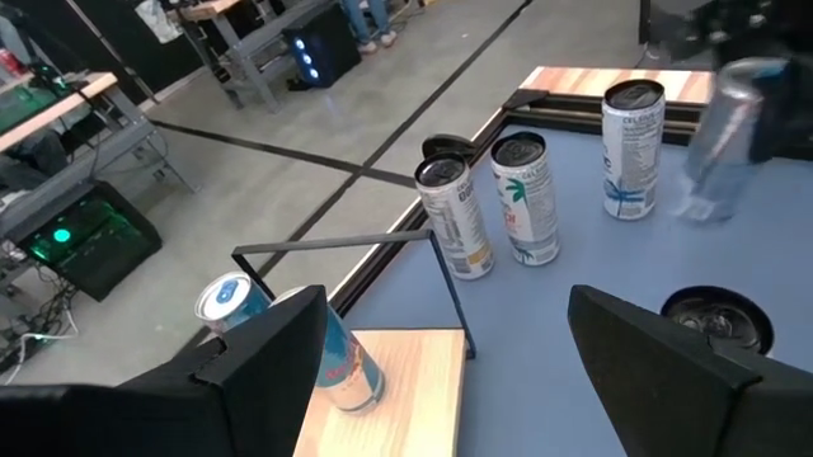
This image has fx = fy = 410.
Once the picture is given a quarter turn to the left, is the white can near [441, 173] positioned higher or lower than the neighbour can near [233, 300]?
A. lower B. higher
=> B
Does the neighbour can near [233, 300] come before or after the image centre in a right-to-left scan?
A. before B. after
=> B
